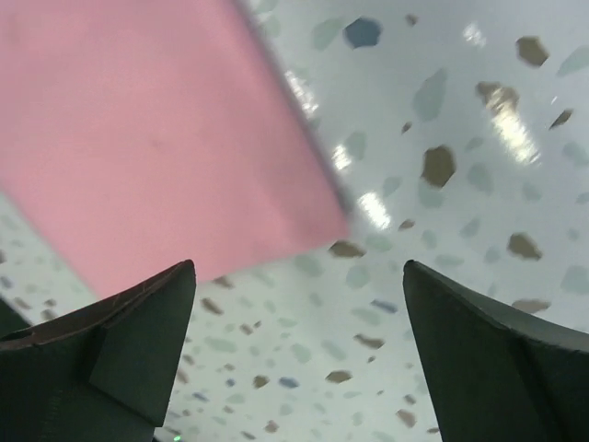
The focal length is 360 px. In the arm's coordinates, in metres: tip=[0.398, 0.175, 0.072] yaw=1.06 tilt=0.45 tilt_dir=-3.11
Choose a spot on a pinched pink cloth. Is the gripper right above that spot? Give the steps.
Pinched pink cloth: pixel (156, 149)
Where the gripper would land: (327, 206)
Offset right in the image ~ -0.105 m
Offset up in the image ~ 0.025 m
Image right, in the arm's axes = (cos(yaw), sin(yaw)) = (cos(1.06), sin(1.06)) = (0.489, 0.872)
Image up, in the arm's axes = (-sin(yaw), cos(yaw)) = (-0.872, 0.489)
Move = offset right * image right + offset up * image up = -0.105 * (0.489, 0.872) + 0.025 * (-0.872, 0.489) = (-0.073, -0.079) m
New position = tip + move = (0.398, 0.175) + (-0.073, -0.079) = (0.325, 0.096) m
Distance to move = sqrt((-0.073)**2 + (-0.079)**2) = 0.108 m
Lined up (within 0.02 m)? 0.108 >= 0.02, so no
